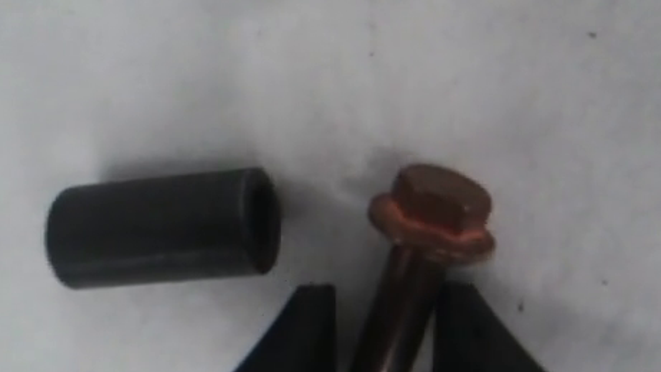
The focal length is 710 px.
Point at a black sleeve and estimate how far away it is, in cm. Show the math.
Location: (162, 227)
Opposite edges: (44, 239), (280, 218)
Span in pixels = √((280 − 44)² + (239 − 218)²) = 237 px
True span ≈ 3.6 cm
Distance = focal length × true span / span in pixels = 710 × 3.6 / 237 = 10.8 cm
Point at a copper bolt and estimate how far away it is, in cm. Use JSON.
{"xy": [402, 293], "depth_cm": 10.5}
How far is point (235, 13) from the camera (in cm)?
11.5
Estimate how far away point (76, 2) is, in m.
0.118
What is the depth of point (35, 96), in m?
0.121
